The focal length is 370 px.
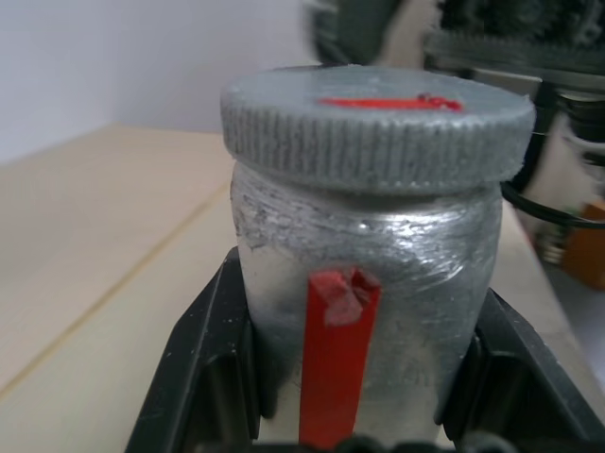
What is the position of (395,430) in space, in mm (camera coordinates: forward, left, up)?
(64, -16, -35)

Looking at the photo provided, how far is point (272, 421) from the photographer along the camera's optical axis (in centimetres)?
6.9

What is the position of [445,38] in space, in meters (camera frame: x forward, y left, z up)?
(0.103, -0.040, 0.053)

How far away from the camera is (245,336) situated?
61mm

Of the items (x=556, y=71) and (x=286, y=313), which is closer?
(x=286, y=313)

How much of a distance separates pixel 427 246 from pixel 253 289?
2.8 centimetres

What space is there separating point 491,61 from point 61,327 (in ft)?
1.073

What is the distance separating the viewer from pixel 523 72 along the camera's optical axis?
0.098 metres

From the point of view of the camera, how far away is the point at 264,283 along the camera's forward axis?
0.059m

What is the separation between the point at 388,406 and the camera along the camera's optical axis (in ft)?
0.201

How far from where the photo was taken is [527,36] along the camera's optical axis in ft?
0.309

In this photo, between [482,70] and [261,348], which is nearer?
[261,348]

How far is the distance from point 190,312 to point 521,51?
10.3 cm

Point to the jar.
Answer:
[364,283]

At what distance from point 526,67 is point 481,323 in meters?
0.073

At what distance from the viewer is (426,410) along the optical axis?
6.4cm

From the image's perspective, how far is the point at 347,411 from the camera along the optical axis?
6.1 centimetres
